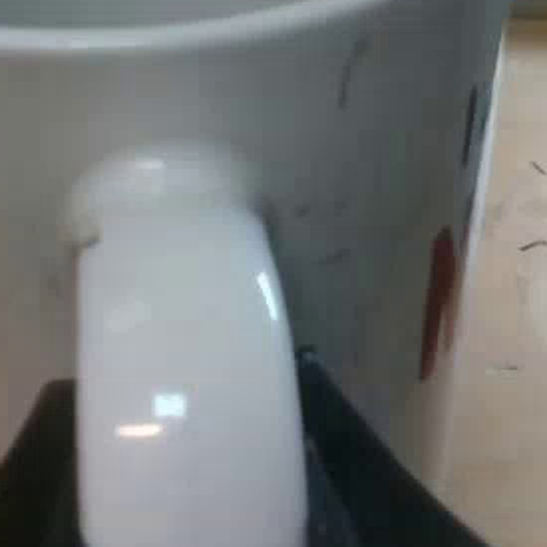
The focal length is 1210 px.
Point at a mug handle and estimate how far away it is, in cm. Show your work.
Location: (189, 428)
Edges: (79, 398), (297, 389)
Size in pixels = sqrt((297 - 79)^2 + (398 - 389)^2) = 218 px
Physical size ≈ 1.6 cm
Depth = focal length * physical size / size in pixels = 1210 * 1.6 / 218 = 8.9 cm
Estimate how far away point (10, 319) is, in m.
0.12
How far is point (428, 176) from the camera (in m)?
0.12
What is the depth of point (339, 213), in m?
0.12
